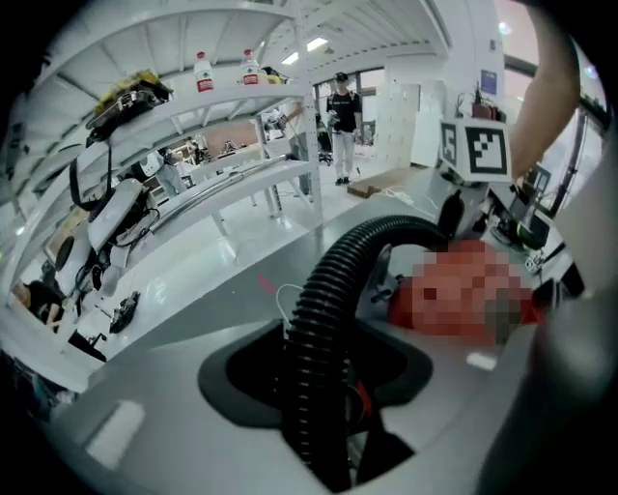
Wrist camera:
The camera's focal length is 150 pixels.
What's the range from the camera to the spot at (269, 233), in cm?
106 cm from the camera.
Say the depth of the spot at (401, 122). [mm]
Close to 2077 mm.
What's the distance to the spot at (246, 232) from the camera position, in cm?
Its depth is about 112 cm.
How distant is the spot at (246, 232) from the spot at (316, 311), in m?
~1.17 m
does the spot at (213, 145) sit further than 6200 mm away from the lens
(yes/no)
No
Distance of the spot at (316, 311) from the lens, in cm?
I'd estimate 9 cm.
